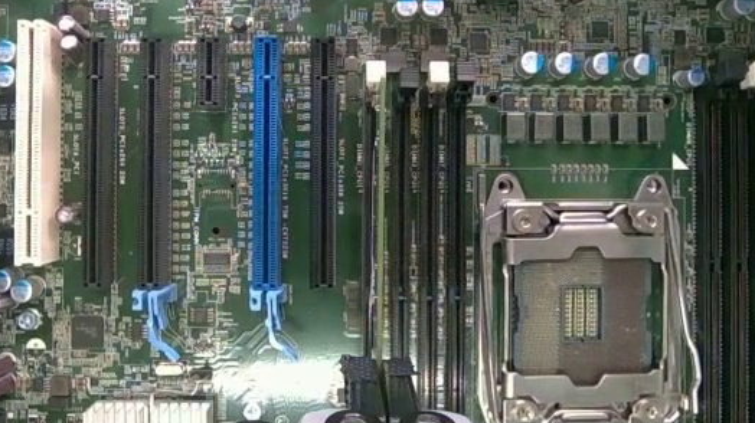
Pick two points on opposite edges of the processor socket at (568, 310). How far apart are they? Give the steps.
Physical span ≈ 7.8 cm
Edges: (477, 309), (684, 313)
Span in the image = √((684 - 477)² + (313 - 309)²) = 207 px
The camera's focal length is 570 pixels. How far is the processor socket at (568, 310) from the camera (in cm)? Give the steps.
Distance = focal length × physical span / span in the image = 570 × 7.8 / 207 = 21.5 cm
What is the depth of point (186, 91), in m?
0.211
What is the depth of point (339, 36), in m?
0.212
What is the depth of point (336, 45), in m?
0.212
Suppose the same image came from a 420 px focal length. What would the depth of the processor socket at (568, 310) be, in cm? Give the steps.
Distance = focal length × physical span / span in the image = 420 × 7.8 / 207 = 15.8 cm
